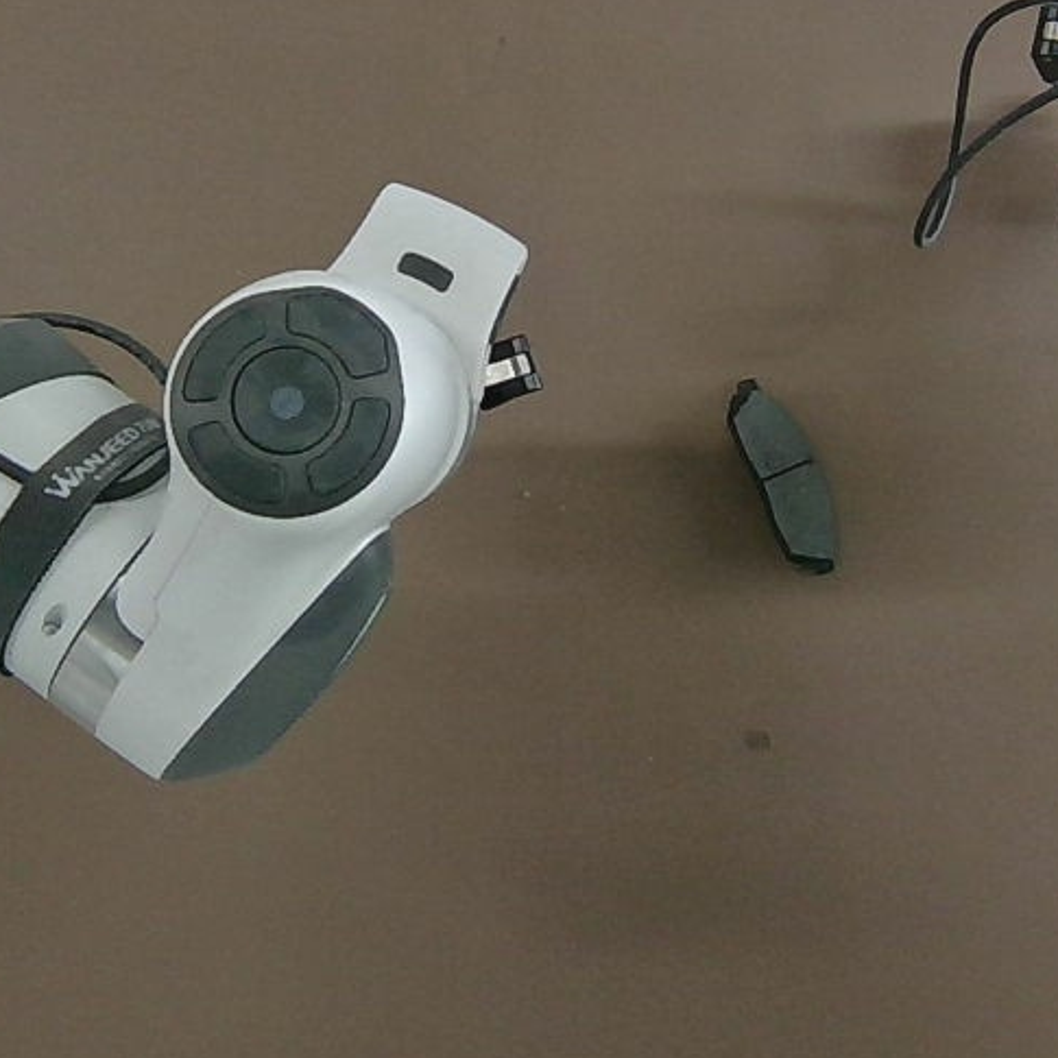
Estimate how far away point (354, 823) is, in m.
0.845
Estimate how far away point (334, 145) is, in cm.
89.3
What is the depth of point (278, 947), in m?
0.827
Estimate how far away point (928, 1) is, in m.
0.905
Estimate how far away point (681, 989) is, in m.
0.828
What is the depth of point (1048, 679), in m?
0.855
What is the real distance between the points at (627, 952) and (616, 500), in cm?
25.0
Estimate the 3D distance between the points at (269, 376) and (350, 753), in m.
0.462
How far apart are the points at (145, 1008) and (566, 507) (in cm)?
36.1
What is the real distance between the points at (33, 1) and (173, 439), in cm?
54.2
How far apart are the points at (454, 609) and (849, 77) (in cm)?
39.4
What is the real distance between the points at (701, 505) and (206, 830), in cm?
33.6
